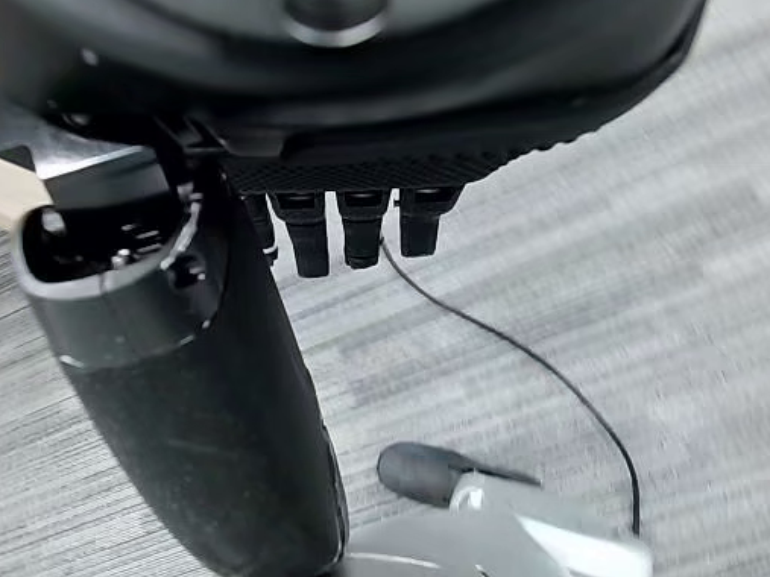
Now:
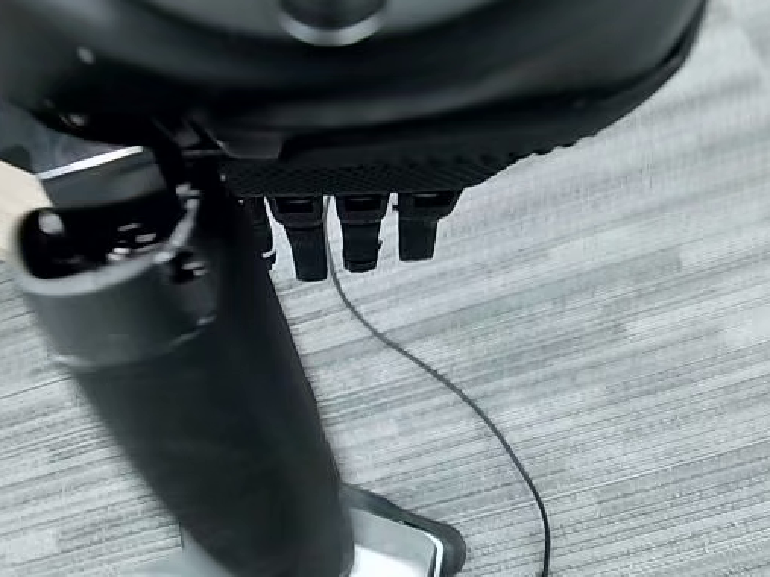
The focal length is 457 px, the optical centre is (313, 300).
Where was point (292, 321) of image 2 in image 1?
[344, 296]
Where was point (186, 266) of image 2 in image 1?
on the gripper
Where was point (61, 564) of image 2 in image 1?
[147, 544]
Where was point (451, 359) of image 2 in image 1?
[514, 316]
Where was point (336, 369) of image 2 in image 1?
[394, 338]
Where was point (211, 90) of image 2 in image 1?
on the gripper
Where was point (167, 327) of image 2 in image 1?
on the gripper
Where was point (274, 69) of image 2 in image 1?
on the gripper
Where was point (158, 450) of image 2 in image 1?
on the gripper
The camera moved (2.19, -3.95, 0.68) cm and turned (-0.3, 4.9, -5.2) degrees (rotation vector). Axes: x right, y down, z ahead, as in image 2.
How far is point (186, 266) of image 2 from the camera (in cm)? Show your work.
In image 1: it moves with the camera, so can't triangulate
Estimated depth ≈ 6.5 cm
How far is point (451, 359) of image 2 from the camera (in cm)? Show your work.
In image 1: (514, 316)
Lens distortion: small
Corrected for the turn = (514, 316) rotated by (0.3, -4.9, 5.2) degrees = (467, 329)
Shift in y = 329 - 359 = -30 px
Pixels from centre = 329 - 300 = 29 px
Depth = (focal length × move down - pixels from centre × move ahead) / shift = (457 × (-3.95) - 29 × 0.68) / (-30) = (-1805.15 - 19.72) / (-30) = -1824.87 / (-30) = 60.8 cm
